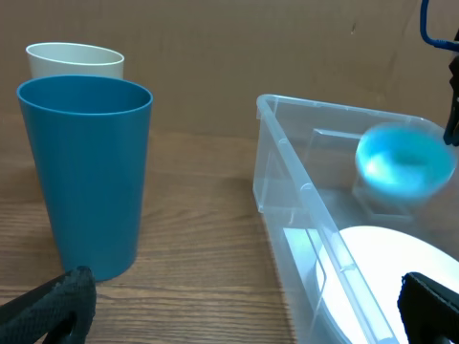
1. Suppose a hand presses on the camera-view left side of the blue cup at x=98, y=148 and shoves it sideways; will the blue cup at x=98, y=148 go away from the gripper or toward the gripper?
Toward the gripper.
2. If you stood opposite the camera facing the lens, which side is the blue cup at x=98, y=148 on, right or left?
Right.
